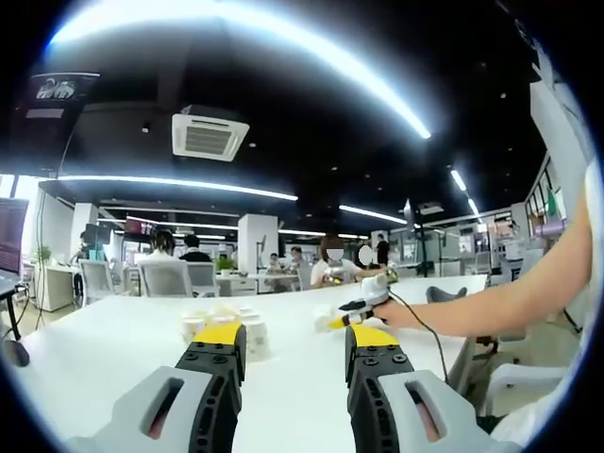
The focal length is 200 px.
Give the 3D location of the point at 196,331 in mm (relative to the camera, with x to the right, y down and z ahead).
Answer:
(-213, 199, 339)

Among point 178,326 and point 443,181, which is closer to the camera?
point 178,326

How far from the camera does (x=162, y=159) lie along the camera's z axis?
288.3 centimetres

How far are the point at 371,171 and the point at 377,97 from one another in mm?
1826

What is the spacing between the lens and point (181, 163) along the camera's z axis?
312.7 cm

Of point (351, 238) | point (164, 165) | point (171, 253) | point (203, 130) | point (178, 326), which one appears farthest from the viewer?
point (351, 238)

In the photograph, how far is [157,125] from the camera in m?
2.090

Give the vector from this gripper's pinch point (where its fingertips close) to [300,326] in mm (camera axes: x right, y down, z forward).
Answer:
(5, 253, 498)

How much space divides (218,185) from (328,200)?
2669 mm

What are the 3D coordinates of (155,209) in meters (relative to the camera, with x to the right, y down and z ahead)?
(-4.316, -0.756, 4.804)

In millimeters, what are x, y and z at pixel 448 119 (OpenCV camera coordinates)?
(2139, -1664, 1896)

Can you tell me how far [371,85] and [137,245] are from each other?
3.823 meters

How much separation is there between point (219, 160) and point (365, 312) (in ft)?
11.621

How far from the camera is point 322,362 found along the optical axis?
352 mm

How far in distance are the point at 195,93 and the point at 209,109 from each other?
301 millimetres

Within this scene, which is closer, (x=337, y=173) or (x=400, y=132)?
(x=400, y=132)

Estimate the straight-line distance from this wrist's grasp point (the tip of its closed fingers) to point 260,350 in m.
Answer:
0.328

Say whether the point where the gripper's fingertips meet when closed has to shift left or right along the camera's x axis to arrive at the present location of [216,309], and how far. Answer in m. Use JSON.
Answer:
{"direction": "left", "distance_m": 0.224}

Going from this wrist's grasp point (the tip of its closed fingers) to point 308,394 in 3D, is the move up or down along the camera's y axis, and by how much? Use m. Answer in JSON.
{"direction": "down", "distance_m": 0.198}

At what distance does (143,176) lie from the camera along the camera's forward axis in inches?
127.36

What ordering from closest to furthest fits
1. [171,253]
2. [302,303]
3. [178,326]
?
[178,326]
[302,303]
[171,253]

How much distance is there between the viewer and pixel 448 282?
110.3 cm

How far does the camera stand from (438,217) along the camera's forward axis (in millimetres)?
4944

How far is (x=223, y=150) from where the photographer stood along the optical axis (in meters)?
2.517

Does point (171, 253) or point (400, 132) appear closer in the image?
point (171, 253)

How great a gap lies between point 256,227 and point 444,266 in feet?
16.026

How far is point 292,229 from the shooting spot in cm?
543.6
